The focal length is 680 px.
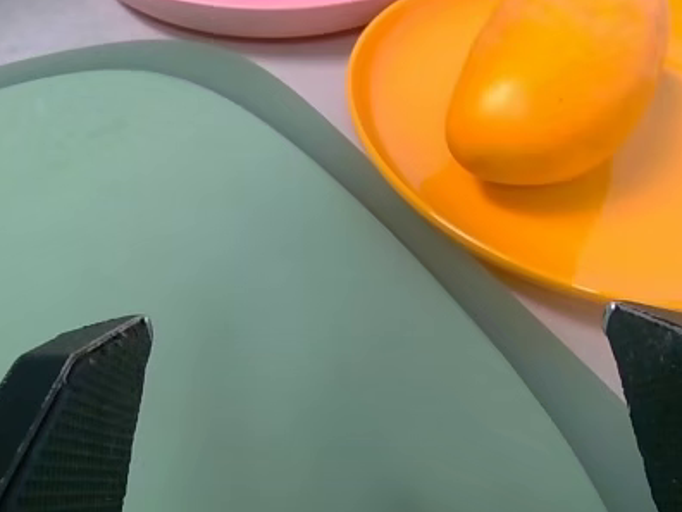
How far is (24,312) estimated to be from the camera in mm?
194

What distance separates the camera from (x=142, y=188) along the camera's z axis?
22.9 cm

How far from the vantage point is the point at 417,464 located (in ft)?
0.55

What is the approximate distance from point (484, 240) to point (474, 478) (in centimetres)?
7.9

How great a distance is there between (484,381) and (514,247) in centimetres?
5.0

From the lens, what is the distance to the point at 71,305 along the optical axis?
19.6 cm

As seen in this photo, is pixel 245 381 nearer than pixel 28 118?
Yes

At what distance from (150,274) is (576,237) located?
135 mm

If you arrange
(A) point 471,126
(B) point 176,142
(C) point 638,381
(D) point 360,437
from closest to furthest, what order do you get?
(C) point 638,381, (D) point 360,437, (A) point 471,126, (B) point 176,142

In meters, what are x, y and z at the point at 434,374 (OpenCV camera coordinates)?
(0.026, 0.033, 0.185)

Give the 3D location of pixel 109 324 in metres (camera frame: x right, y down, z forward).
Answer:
(-0.032, 0.010, 0.093)

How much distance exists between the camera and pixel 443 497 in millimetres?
162

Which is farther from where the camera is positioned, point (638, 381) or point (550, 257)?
point (550, 257)

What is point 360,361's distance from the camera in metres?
0.19

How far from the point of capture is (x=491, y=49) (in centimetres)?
21.1

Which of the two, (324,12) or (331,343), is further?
(324,12)

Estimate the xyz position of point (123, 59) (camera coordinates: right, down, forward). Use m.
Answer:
(-0.090, -0.081, 0.282)

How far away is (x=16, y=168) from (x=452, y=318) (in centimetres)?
15.7

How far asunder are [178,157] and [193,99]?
0.113ft

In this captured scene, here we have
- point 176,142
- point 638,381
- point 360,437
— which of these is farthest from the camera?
point 176,142

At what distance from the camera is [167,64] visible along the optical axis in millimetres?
280

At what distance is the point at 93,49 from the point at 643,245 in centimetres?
22.7

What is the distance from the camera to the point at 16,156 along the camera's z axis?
9.34 inches
